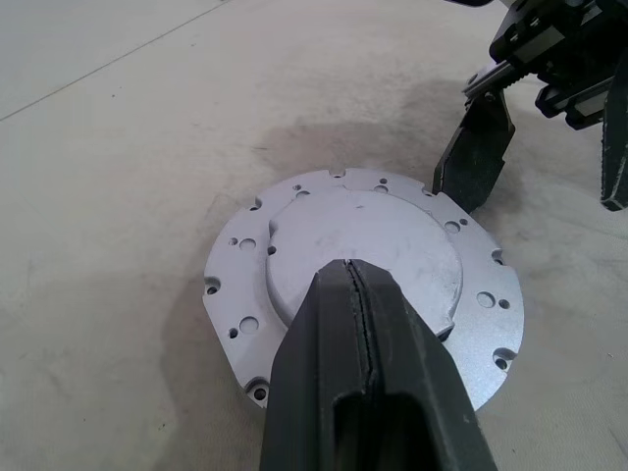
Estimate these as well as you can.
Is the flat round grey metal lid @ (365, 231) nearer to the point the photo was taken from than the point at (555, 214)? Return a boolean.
True
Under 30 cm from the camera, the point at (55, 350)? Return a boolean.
True
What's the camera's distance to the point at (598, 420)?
12.3 cm
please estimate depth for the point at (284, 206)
14.0 cm
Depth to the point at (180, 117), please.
22.9 cm
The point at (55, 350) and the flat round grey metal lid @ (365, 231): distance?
11.6 cm
